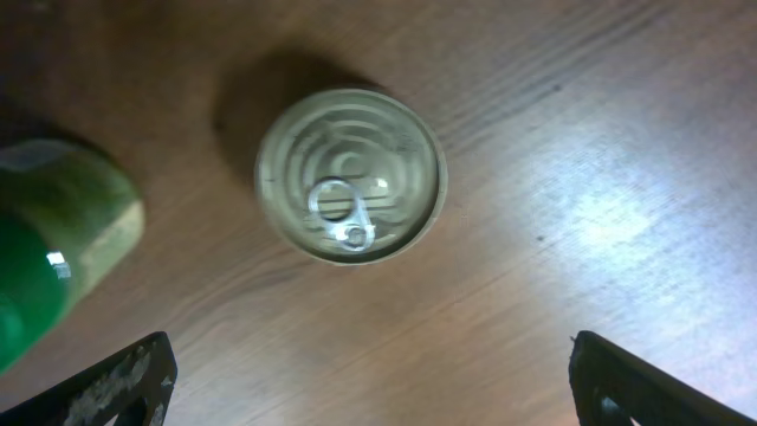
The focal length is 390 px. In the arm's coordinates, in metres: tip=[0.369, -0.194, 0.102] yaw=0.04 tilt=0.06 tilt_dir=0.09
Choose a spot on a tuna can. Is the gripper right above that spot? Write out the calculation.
Tuna can: pixel (350, 179)
Spot straight below the gripper: (364, 217)
Gap right in the image: about -0.005 m
Gap up in the image: about 0.018 m
Image right, in the arm's axes = (cos(yaw), sin(yaw)) = (cos(0.04), sin(0.04)) = (0.999, 0.040)
Image up, in the arm's axes = (-sin(yaw), cos(yaw)) = (-0.040, 0.999)
Move = gap right * image right + gap up * image up = -0.005 * (0.999, 0.040) + 0.018 * (-0.040, 0.999) = (-0.006, 0.018) m
Target = tip + move = (0.369, -0.194) + (-0.006, 0.018) = (0.363, -0.176) m
Length of the move = sqrt((-0.006)^2 + 0.018^2) = 0.019 m
Lined up (within 0.02 m)? 0.019 < 0.02, so yes
